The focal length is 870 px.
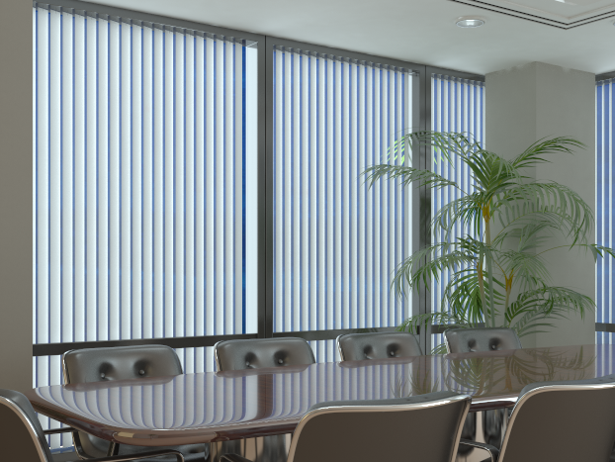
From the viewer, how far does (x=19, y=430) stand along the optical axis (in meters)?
2.84

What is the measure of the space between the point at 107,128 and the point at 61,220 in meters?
0.71

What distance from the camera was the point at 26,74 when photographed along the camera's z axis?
5028mm

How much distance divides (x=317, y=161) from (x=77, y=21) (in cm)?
215

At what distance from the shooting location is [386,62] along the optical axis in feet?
24.1

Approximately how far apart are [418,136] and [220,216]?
6.62 feet

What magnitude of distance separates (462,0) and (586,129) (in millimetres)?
2579

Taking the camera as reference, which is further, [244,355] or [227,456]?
[244,355]

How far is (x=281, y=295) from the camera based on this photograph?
6830 millimetres

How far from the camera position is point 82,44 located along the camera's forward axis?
6022mm

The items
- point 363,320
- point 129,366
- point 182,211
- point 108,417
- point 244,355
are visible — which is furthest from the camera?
point 363,320

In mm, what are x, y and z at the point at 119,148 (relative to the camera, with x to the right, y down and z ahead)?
(-1311, -568, 6173)

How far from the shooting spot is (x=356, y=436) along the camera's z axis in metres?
2.57

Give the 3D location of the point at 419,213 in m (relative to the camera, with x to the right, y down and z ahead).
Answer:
(0.97, -0.15, 7.51)

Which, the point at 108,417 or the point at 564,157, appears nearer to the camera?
the point at 108,417

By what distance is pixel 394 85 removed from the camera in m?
7.55

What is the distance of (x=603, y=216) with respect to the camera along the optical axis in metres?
7.93

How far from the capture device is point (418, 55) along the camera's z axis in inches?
287

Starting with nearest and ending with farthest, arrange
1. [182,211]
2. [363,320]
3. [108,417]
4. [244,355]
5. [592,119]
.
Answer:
[108,417], [244,355], [182,211], [363,320], [592,119]

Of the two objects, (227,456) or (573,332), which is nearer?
(227,456)

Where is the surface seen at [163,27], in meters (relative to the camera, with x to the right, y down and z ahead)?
(-1.02, -1.44, 6.29)

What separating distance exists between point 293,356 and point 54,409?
6.64 feet

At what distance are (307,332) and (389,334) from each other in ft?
4.54
